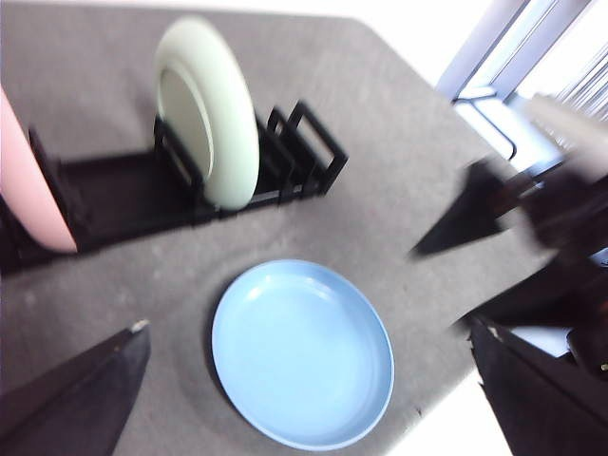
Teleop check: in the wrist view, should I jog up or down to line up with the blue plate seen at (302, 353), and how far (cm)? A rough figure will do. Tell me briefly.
Approximately 21 cm down.
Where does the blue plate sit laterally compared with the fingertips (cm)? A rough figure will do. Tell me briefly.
Roughly 1 cm to the left for the blue plate.
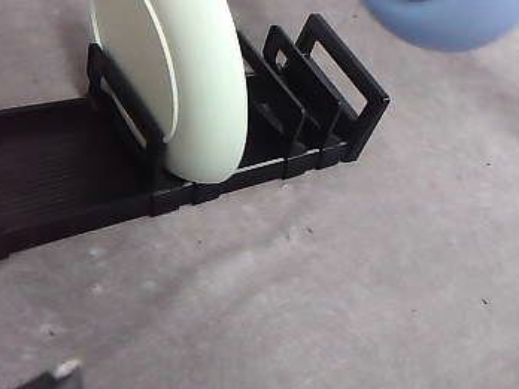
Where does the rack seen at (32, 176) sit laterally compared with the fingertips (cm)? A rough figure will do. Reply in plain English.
Roughly 22 cm to the left for the rack seen at (32, 176).
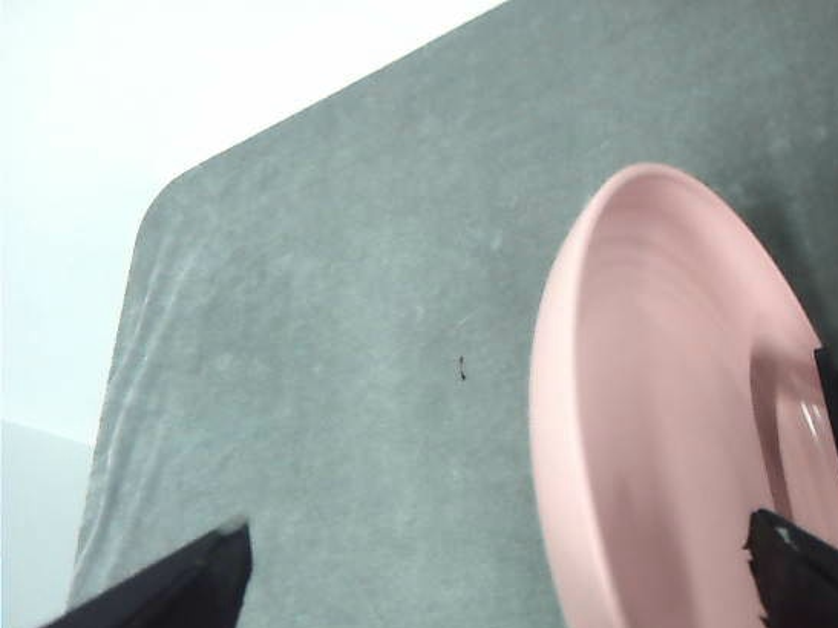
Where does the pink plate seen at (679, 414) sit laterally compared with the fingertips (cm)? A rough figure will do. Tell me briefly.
Roughly 5 cm to the right for the pink plate.
